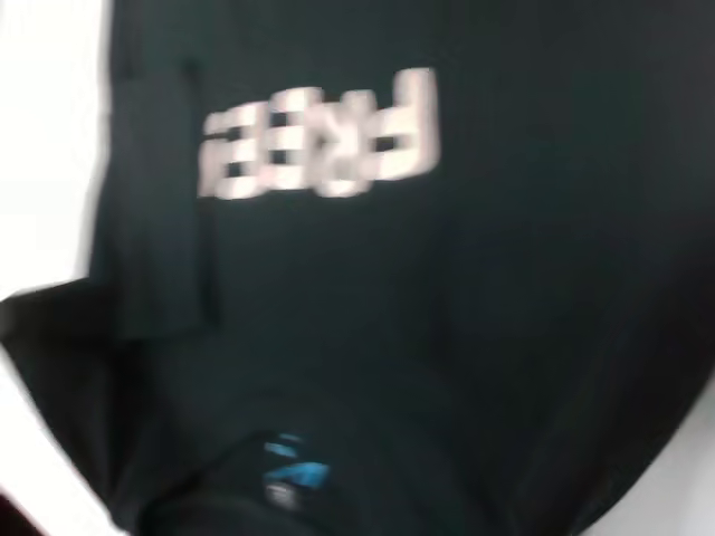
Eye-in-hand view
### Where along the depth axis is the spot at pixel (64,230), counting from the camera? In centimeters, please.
about 55.1 cm

